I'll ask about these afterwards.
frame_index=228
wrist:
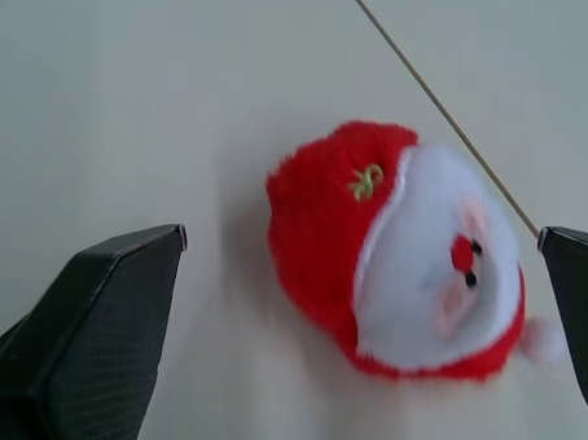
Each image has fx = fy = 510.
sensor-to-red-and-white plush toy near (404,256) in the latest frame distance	0.126m
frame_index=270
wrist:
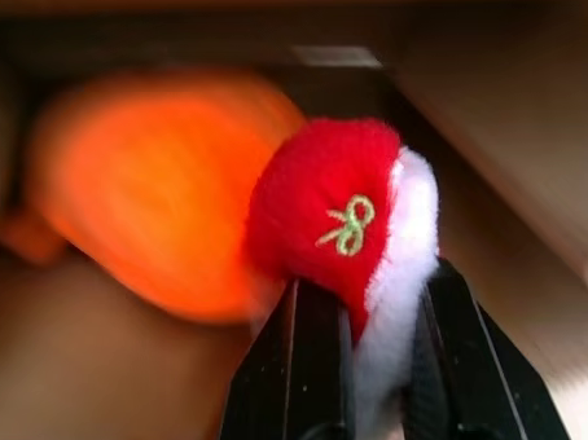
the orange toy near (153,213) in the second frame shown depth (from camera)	0.110m
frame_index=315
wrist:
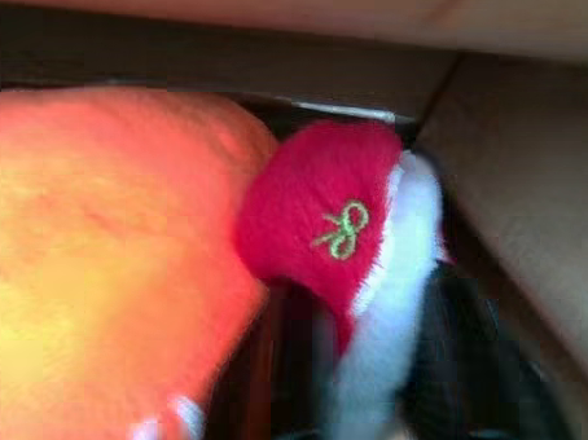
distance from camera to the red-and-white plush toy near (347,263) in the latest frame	0.079m
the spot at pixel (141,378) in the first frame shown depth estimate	0.081m
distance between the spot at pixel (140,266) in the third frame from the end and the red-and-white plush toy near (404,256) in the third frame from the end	0.069m
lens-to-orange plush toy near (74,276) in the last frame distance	0.097m
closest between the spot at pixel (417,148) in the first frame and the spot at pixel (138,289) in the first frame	The spot at pixel (138,289) in the first frame
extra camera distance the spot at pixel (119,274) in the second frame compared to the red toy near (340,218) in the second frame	0.039m
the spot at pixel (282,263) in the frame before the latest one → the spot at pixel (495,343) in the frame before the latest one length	0.033m
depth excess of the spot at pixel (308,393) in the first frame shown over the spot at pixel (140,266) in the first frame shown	0.062m
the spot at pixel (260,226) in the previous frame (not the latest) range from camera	0.082m
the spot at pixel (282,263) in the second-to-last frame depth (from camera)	0.079m
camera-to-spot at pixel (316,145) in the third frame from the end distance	0.142m
